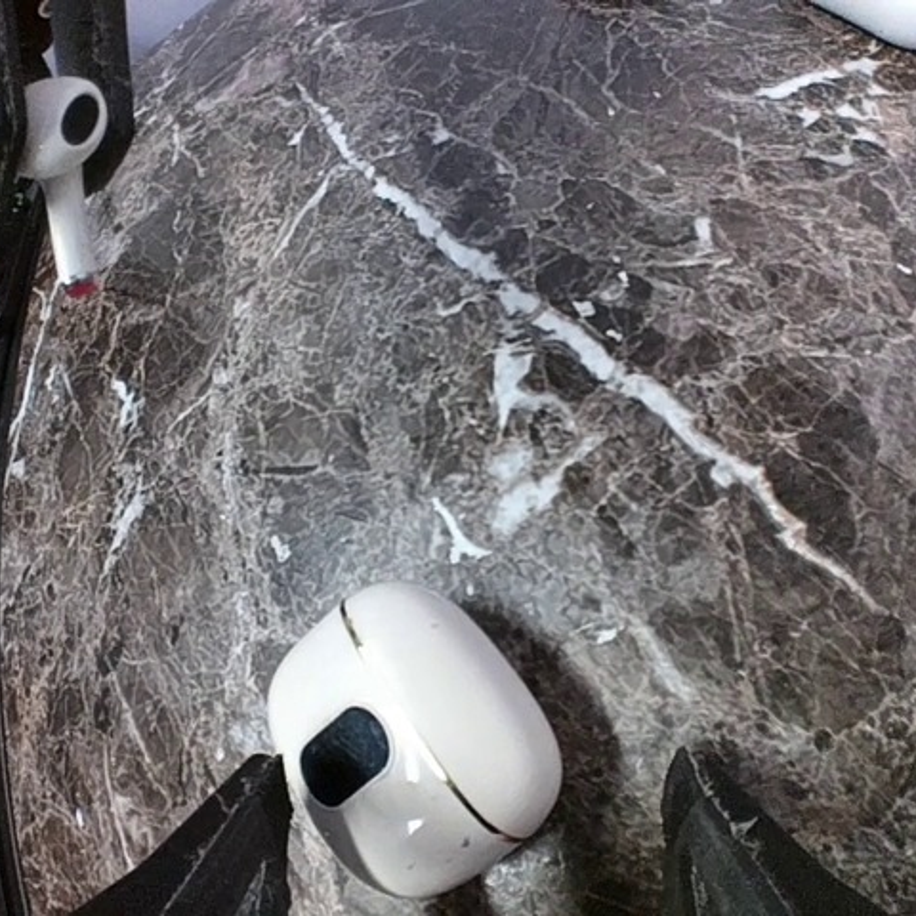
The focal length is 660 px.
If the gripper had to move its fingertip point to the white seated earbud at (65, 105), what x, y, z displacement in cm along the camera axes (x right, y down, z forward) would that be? (-5.3, -9.7, -2.9)
